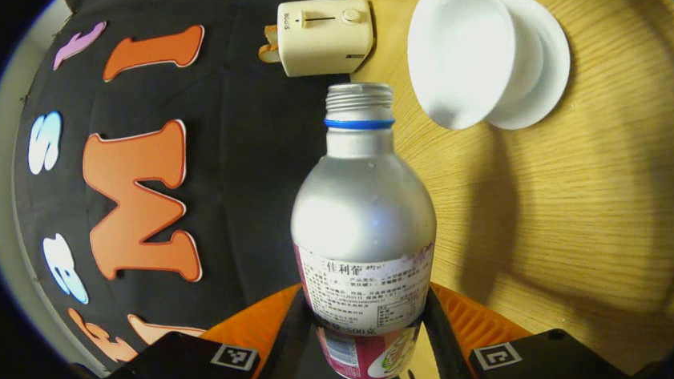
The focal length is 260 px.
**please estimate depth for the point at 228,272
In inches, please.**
Roughly 17 in.

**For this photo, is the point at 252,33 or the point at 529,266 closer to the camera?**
The point at 529,266.

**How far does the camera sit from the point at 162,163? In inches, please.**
Roughly 17 in.

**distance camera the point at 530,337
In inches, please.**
Roughly 2 in.

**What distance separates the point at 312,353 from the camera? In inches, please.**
Roughly 17 in.

